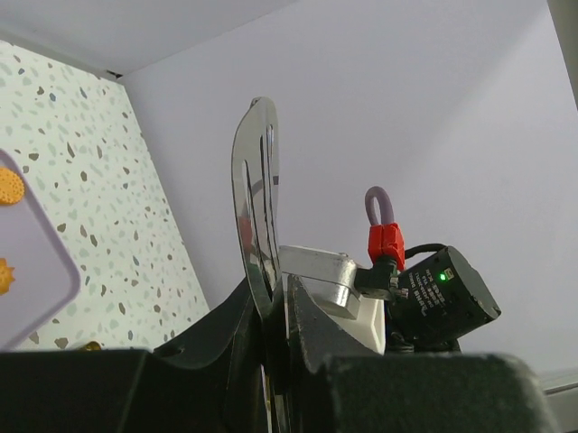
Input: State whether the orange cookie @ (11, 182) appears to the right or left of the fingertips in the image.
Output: Left
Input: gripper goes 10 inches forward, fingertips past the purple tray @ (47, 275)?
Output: Yes
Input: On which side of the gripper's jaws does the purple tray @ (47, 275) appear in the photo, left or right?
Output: Left
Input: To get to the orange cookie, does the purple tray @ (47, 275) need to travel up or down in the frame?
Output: Up
